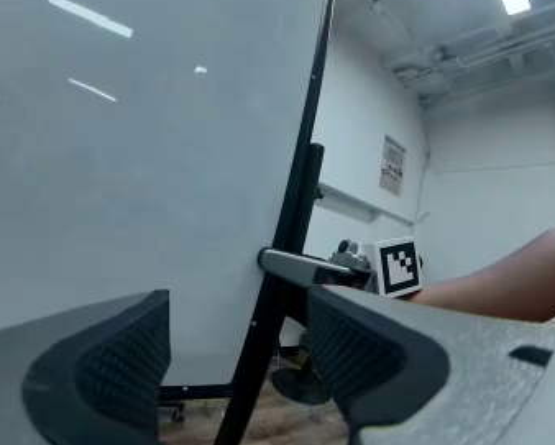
From this vantage point, how far off is the point at (x=386, y=229)? Give it in feet. Leave out the unit.
9.2
Which is the closer of the two, the point at (x=105, y=209) or the point at (x=432, y=97)?
point at (x=105, y=209)
Estimate the distance from the camera to the point at (x=99, y=217). Give it in feet. Leave out the unit.
0.5
Depth to the point at (x=457, y=56), please. Give it in feet. Leave out the unit.
6.6
is the camera less than 2ft away from the point at (x=298, y=243)
(Y/N)
Y.
